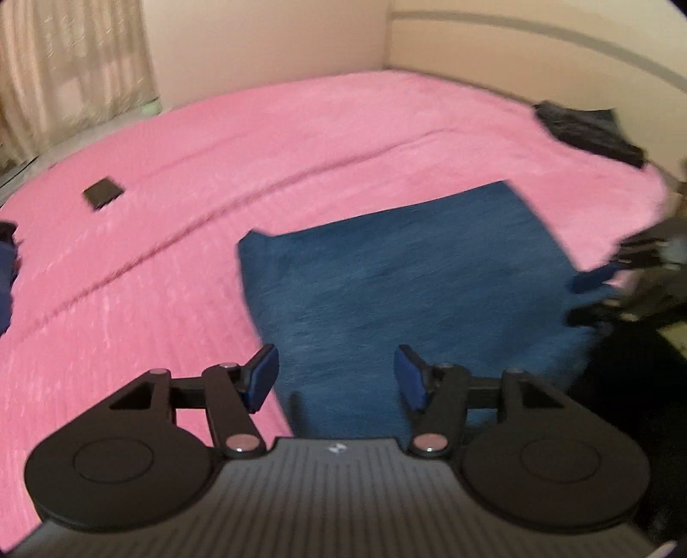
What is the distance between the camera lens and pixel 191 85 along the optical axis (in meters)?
1.098

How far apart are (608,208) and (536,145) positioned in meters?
0.258

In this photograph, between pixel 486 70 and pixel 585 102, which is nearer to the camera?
pixel 585 102

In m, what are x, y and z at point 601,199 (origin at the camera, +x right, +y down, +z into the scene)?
(0.467, -0.134, 0.417)

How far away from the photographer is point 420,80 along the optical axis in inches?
44.27

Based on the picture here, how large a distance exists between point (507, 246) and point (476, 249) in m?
0.030

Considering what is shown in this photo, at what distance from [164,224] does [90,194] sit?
346 mm

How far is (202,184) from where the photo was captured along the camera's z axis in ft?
1.616

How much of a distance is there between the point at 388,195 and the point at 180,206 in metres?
0.308

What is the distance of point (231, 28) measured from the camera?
1019 mm

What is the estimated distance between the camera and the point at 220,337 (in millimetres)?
268

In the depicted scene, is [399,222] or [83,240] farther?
[83,240]

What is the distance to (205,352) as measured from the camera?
0.257 metres

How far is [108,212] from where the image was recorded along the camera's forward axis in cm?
47.3

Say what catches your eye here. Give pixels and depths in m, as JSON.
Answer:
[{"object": "folded jeans", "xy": [412, 274], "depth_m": 0.245}]

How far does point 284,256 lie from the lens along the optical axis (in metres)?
0.281

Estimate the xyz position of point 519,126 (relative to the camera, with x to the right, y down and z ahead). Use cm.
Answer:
(47.6, -39.1, 68.6)

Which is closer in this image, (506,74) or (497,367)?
(497,367)
